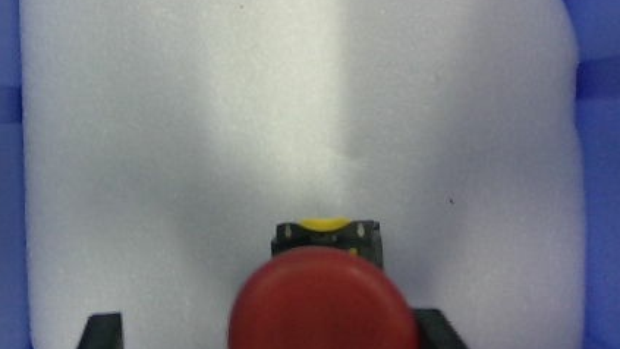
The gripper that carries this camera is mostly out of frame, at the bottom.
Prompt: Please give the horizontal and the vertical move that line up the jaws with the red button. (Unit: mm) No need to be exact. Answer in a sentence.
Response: To aim the arm at the red button, jog it 11 millimetres to the right and 11 millimetres up.

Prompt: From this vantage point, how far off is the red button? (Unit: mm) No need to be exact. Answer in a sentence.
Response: The camera is separated from the red button by 145 millimetres.

